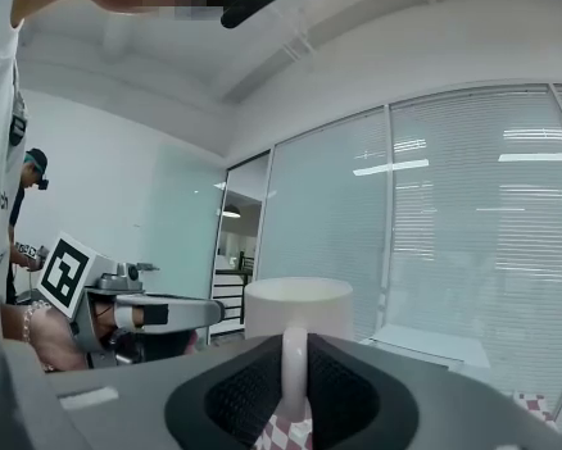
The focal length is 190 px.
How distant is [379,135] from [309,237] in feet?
3.59

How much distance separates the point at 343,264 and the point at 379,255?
30.1cm

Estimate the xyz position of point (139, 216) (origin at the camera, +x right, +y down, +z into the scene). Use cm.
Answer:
(-198.6, -15.9, 245.1)

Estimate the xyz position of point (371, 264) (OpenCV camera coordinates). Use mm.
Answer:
(660, 285, 1299)

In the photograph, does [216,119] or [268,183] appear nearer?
[268,183]

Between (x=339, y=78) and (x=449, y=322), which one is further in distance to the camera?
(x=339, y=78)

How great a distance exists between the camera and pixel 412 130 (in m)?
1.26

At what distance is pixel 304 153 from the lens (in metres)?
2.04

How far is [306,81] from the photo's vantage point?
7.587 feet

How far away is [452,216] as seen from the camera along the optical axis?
3.207ft

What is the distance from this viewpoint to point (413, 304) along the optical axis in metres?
1.03

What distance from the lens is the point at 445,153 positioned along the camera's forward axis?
1.06 meters

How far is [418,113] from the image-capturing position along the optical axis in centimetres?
124.0

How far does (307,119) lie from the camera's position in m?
2.13

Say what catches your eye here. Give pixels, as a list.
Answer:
- cup [298, 292]
- handle [295, 369]

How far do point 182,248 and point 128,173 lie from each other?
132.7 centimetres

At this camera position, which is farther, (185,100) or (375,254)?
(185,100)

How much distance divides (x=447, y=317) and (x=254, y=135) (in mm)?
3158
